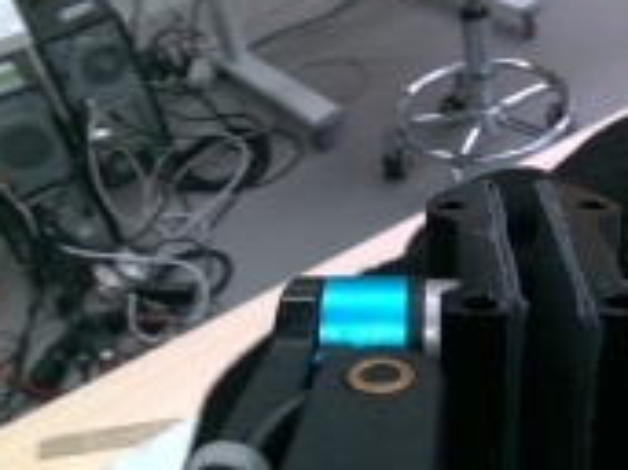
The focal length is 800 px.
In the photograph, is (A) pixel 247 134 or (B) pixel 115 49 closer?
(B) pixel 115 49

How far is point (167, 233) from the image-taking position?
1.507 m

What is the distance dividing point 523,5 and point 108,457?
165.1 centimetres

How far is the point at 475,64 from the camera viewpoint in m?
1.332

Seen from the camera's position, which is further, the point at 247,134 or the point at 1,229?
the point at 247,134

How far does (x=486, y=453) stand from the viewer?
82 mm

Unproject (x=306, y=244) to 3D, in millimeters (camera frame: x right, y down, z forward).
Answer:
(-7, 15, 1421)

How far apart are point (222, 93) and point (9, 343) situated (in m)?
0.731

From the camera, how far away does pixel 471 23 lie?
1267 mm

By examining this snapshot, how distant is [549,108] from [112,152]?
842 millimetres

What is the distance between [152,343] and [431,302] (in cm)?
126.2

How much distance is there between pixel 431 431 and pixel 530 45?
1847 mm

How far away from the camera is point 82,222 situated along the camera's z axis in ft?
4.801

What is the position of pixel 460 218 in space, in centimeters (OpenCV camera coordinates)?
(2.0, -0.2, 10.7)

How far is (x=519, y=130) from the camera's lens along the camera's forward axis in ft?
4.729

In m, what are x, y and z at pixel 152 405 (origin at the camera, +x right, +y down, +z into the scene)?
(-0.075, 0.082, 0.403)

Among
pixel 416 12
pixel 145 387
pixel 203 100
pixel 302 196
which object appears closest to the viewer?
pixel 145 387

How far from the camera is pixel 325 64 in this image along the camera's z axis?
188.9 centimetres

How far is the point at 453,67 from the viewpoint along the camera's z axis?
1.469 meters

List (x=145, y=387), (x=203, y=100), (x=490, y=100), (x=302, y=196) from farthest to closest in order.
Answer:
(x=203, y=100), (x=302, y=196), (x=490, y=100), (x=145, y=387)

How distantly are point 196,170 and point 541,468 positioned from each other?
5.175 ft

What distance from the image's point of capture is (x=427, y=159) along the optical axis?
59.87 inches

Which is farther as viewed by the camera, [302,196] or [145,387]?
[302,196]
